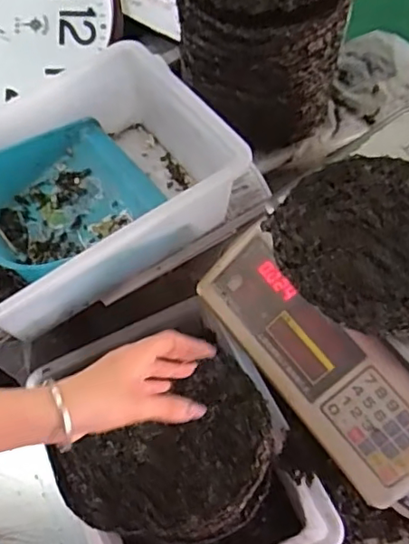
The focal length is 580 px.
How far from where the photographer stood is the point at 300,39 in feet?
2.191

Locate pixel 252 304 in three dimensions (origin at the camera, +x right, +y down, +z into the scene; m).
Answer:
(0.055, 0.039, 0.661)

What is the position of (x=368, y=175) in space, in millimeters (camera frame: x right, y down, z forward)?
(169, -96, 624)

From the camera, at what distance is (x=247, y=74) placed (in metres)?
0.703

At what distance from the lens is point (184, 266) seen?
2.553 feet

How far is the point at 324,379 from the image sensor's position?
2.033 ft

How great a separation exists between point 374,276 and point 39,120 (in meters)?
0.483

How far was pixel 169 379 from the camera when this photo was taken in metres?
0.547

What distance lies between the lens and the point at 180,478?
1.837ft

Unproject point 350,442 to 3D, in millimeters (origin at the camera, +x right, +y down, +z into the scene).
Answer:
(155, 182, 597)

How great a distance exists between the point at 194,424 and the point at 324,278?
197 millimetres

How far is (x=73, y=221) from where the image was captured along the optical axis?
0.757 m

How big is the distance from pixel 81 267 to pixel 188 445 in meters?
0.220

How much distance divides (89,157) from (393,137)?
15.35 inches

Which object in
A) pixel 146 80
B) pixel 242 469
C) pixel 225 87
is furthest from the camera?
pixel 146 80

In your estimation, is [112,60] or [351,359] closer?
[351,359]

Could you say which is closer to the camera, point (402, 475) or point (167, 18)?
point (402, 475)

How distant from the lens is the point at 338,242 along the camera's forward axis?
0.586m

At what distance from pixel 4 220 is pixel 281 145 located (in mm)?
383

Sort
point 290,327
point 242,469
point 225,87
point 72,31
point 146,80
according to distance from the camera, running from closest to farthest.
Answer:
1. point 242,469
2. point 290,327
3. point 225,87
4. point 146,80
5. point 72,31

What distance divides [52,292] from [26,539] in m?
0.371

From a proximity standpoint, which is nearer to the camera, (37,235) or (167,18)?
(37,235)

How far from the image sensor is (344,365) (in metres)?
0.611
